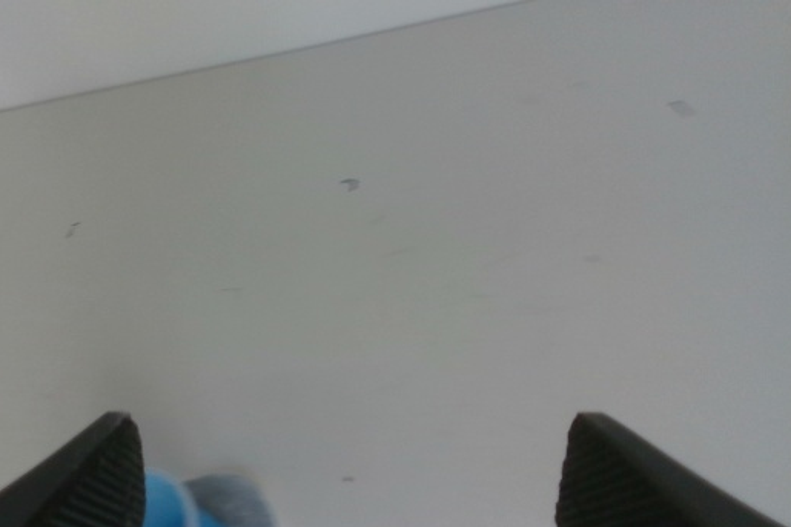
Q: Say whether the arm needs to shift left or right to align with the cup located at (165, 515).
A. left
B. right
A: A
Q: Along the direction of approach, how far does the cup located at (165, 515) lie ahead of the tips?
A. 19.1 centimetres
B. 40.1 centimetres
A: A
